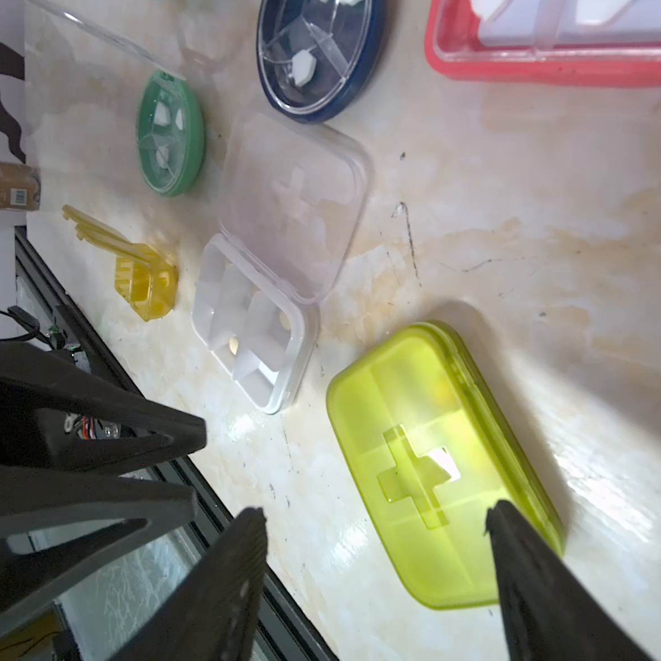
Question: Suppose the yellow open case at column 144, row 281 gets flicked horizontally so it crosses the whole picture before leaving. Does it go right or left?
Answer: Right.

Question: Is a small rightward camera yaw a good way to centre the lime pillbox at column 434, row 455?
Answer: Yes.

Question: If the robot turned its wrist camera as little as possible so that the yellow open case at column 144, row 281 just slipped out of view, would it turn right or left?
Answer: Right.

